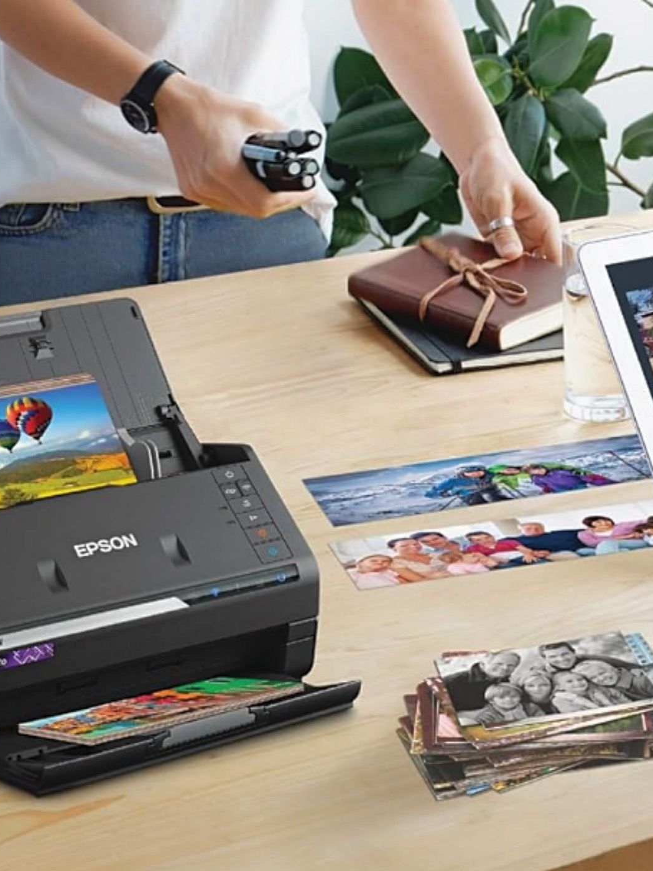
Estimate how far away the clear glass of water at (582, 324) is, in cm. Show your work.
Edges: (569, 233), (605, 422)
Actual size ≈ 17.4 cm
Size in pixels = √((605 − 569)² + (422 − 233)²) = 192 px
Focal length ≈ 3110 px
Depth = focal length × actual size ÷ size in pixels = 3110 × 17.4 ÷ 192 = 281.8 cm
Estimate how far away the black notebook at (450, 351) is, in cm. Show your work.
Edges: (363, 311), (563, 339)
Actual size ≈ 19.2 cm
Size in pixels = √((563 − 363)² + (339 − 311)²) = 202 px
Depth = focal length × actual size ÷ size in pixels = 3110 × 19.2 ÷ 202 = 295.6 cm
